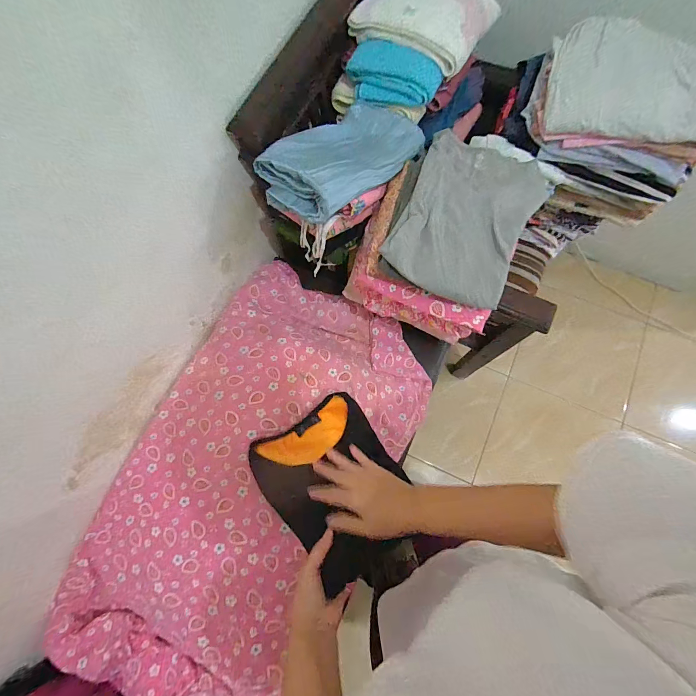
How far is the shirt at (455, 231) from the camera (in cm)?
59.2
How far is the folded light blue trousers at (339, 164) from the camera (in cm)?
61.9
